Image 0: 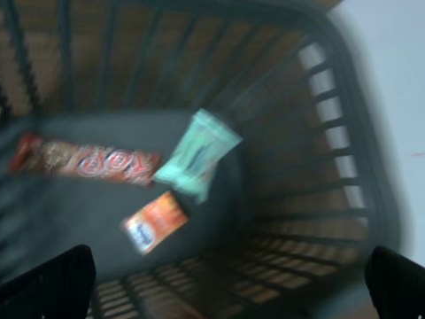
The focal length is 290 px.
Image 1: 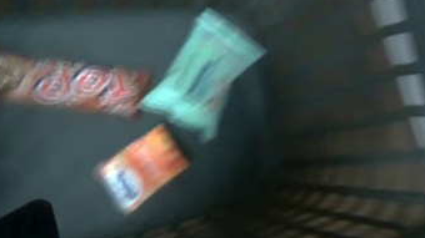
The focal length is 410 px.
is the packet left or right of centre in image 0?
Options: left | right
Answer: left
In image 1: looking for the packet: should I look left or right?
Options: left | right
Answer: left
